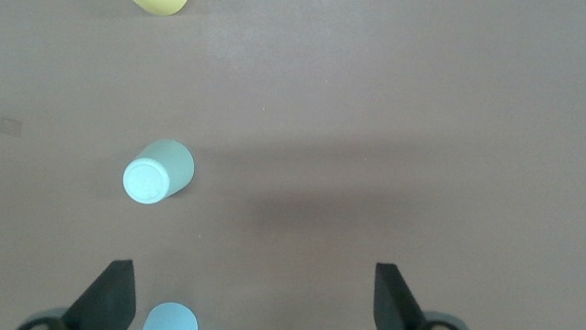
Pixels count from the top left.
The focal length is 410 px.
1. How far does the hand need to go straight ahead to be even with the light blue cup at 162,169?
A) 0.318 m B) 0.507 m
A)
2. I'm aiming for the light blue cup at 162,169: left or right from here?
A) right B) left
B)
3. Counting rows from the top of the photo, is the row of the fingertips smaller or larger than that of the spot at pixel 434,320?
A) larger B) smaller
B)
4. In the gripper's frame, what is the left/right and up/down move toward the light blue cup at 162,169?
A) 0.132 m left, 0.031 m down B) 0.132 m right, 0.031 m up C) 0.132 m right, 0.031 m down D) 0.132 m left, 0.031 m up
A)
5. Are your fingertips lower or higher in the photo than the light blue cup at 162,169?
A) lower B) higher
A)
